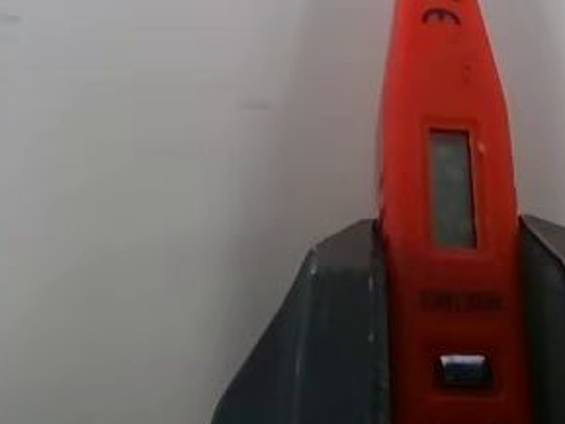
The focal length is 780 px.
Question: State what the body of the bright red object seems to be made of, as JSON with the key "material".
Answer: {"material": "plastic"}

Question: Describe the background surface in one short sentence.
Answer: The background is a plain, pale whitish-grey surface.

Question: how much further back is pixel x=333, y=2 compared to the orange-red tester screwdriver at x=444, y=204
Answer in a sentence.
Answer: With the orange-red tester screwdriver at x=444, y=204 set to zero depth, pixel x=333, y=2 sits at 3.8 centimeters.

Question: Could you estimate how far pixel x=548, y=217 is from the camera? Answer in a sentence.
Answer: Pixel x=548, y=217 is at a depth of 10.1 centimeters.

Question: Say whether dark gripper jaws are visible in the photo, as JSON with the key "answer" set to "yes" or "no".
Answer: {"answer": "yes"}

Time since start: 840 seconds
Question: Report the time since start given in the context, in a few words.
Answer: 840 seconds

